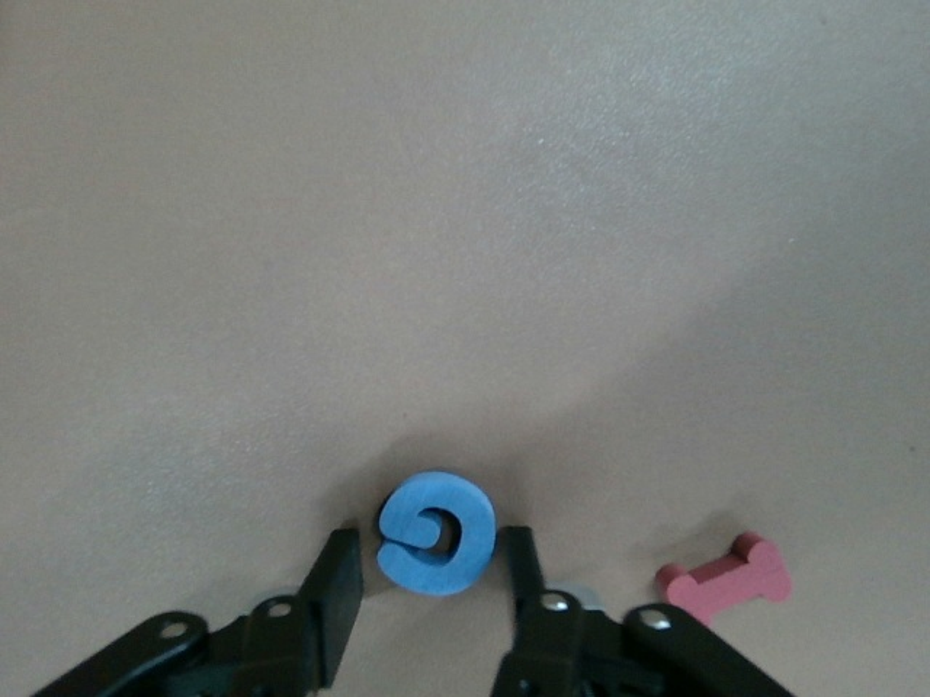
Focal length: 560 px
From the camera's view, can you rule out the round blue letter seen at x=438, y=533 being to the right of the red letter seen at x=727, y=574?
Yes

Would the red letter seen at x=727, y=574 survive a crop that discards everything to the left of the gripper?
Yes

